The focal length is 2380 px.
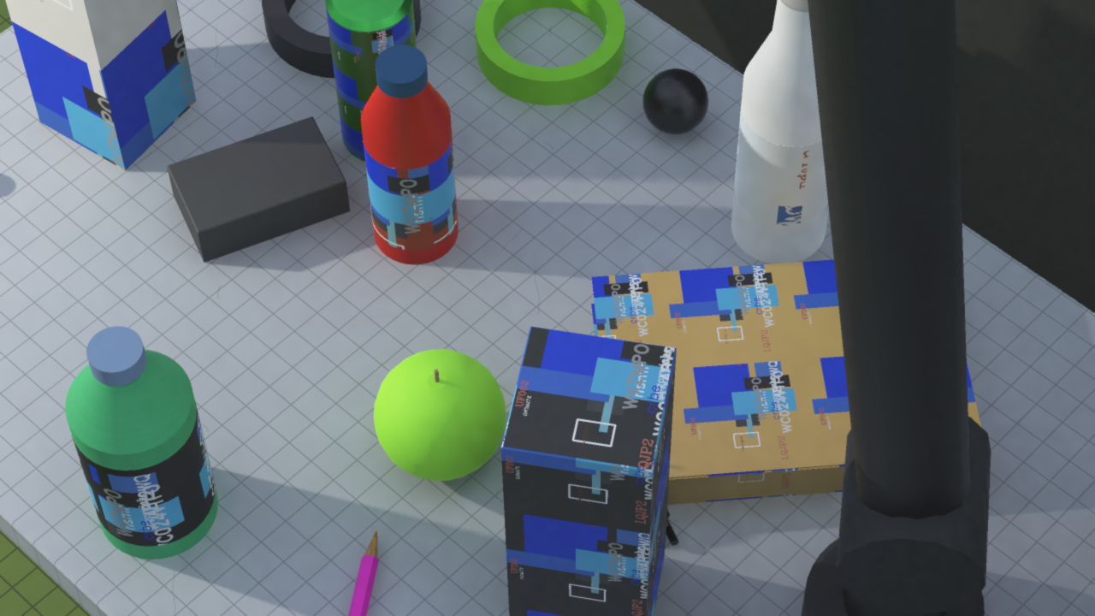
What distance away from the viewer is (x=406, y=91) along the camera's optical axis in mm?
1379

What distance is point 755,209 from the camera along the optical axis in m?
1.456

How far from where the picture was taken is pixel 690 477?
1367mm

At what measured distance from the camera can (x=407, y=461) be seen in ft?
4.470

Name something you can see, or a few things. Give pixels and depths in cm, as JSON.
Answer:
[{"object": "ball", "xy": [675, 101], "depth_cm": 152.1}, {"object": "bottle", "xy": [141, 447], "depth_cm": 128.0}]

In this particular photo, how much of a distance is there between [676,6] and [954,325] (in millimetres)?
942

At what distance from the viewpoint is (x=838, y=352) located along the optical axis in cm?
141.6

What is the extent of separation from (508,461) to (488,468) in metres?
0.234

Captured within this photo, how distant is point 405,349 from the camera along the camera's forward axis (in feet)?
4.776

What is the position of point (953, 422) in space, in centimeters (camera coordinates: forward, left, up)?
(113.5, -19.4, -5.5)

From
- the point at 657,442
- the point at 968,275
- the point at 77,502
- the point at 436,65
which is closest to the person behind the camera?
the point at 657,442

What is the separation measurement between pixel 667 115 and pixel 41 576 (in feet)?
3.279

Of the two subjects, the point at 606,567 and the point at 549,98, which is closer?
the point at 606,567

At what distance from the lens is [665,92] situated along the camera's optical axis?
152.3cm

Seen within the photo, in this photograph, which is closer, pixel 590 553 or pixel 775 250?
pixel 590 553

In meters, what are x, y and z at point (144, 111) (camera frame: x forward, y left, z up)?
(1.526, 0.259, 0.126)

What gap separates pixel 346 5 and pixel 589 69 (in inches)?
7.47

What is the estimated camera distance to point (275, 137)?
1.515m
